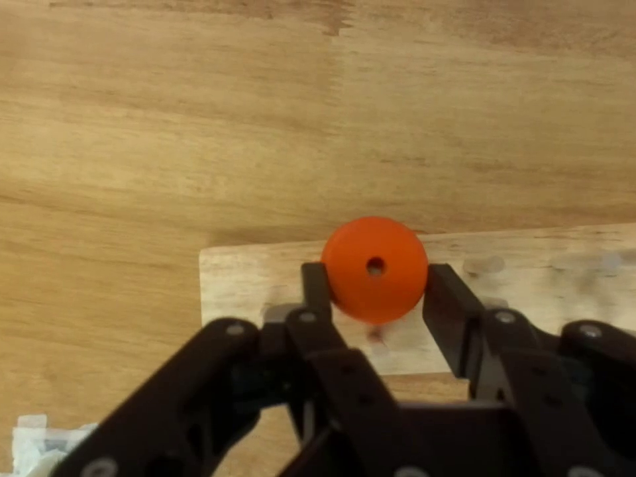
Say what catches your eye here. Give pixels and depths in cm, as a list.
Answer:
- block (239,277): 19.7 cm

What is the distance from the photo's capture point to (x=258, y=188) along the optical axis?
0.207m

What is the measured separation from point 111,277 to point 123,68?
9.2 centimetres

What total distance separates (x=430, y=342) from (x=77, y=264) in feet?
0.495

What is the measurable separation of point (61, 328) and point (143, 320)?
3.5 cm

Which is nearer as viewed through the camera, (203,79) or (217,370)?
(217,370)

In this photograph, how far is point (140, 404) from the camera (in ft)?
0.298

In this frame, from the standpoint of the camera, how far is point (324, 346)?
0.367ft

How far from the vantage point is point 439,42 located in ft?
0.700

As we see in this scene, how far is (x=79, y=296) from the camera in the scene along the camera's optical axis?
20.3 cm

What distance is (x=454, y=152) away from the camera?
21.0 cm

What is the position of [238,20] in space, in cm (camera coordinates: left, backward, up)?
(3.5, -21.3, 9.6)

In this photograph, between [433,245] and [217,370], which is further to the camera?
[433,245]

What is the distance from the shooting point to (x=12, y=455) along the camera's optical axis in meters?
0.196

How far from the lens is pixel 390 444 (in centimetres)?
7.6

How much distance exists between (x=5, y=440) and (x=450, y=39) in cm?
25.5

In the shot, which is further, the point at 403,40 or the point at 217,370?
the point at 403,40

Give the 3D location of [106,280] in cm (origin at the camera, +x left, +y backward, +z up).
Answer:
(9.1, -20.3, -1.8)
